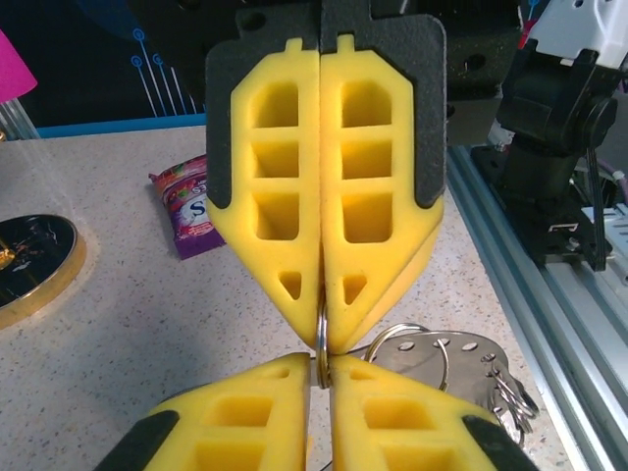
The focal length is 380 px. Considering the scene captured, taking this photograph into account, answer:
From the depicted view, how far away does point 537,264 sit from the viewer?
0.345 m

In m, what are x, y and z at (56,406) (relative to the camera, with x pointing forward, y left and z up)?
(0.280, 0.191, -0.127)

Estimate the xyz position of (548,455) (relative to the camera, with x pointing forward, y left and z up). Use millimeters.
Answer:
(228, -142, -133)

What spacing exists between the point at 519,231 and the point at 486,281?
0.247 ft

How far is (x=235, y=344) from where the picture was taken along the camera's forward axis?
307 millimetres

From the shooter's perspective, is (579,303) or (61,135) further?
(61,135)

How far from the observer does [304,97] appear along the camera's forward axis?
8.0 cm

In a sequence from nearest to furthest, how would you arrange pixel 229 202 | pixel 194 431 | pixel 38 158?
pixel 194 431
pixel 229 202
pixel 38 158

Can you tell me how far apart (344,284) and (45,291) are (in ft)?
1.241

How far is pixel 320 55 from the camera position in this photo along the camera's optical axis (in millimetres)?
82

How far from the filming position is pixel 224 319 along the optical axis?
1.075 feet

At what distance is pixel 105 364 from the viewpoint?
0.995 feet

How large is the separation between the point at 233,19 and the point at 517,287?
32.1 centimetres

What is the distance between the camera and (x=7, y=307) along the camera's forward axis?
13.16 inches

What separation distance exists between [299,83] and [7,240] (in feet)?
1.494

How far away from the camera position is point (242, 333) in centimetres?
31.6

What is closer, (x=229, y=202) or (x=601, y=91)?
(x=229, y=202)

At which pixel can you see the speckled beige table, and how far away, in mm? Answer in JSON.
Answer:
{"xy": [147, 324], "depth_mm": 330}

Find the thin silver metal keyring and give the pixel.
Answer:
(321,343)
